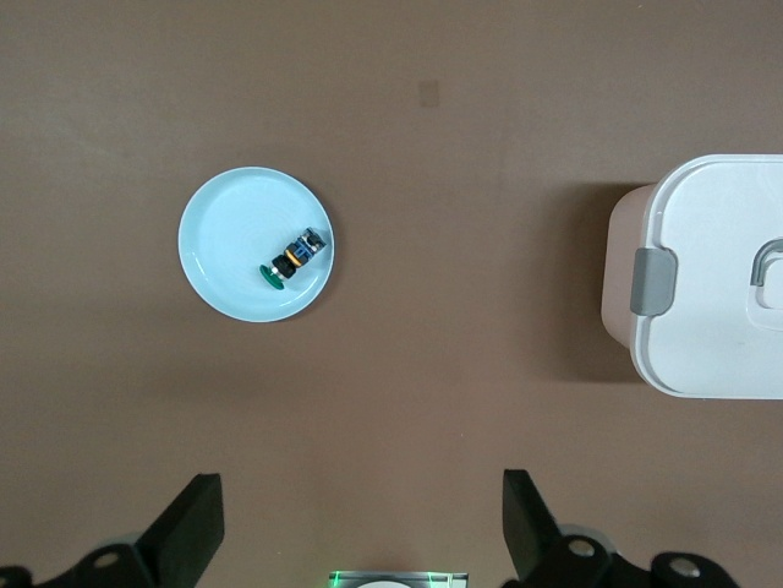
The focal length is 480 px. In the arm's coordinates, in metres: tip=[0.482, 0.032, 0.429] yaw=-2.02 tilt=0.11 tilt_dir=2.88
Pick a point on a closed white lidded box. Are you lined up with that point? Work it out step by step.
Closed white lidded box: pixel (722, 270)
Spot straight below the gripper: (380, 281)
Error right in the picture ≈ 0.326 m
Error up in the picture ≈ 0.027 m
Picture right, in the arm's axes = (cos(yaw), sin(yaw)) = (cos(-2.02), sin(-2.02)) = (-0.434, -0.901)
Picture up, in the arm's axes = (-sin(yaw), cos(yaw)) = (0.901, -0.434)
Move = error right × picture right + error up × picture up = 0.326 × (-0.434, -0.901) + 0.027 × (0.901, -0.434) = (-0.117, -0.305) m
Target = tip + move = (0.482, 0.032) + (-0.117, -0.305) = (0.365, -0.273) m
Length of the move = √((-0.117)² + (-0.305)²) = 0.327 m
Lined up (within 0.02 m)? 0.327 ≥ 0.02, so no
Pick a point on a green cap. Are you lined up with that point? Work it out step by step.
Green cap: pixel (294, 257)
Spot straight below the gripper: (380, 281)
Error right in the picture ≈ -0.099 m
Error up in the picture ≈ 0.037 m
Picture right, in the arm's axes = (cos(yaw), sin(yaw)) = (cos(-2.02), sin(-2.02)) = (-0.434, -0.901)
Picture up, in the arm's axes = (-sin(yaw), cos(yaw)) = (0.901, -0.434)
Move = error right × picture right + error up × picture up = -0.099 × (-0.434, -0.901) + 0.037 × (0.901, -0.434) = (0.076, 0.073) m
Target = tip + move = (0.482, 0.032) + (0.076, 0.073) = (0.558, 0.105) m
Length of the move = √(0.076² + 0.073²) = 0.105 m
Lined up (within 0.02 m)? 0.105 ≥ 0.02, so no
